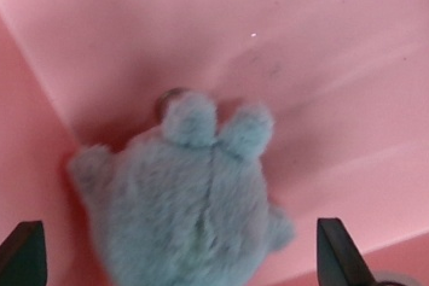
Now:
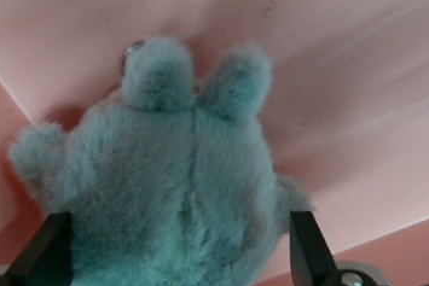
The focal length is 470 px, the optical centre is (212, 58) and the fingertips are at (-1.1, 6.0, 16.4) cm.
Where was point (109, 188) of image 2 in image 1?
[146, 200]
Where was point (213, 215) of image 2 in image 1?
[220, 228]
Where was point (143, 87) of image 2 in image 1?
[179, 128]
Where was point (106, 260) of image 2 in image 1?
[139, 253]
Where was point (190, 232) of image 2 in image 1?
[202, 238]
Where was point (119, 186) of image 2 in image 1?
[154, 199]
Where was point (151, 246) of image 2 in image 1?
[173, 246]
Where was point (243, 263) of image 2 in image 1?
[238, 267]
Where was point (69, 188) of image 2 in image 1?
[116, 196]
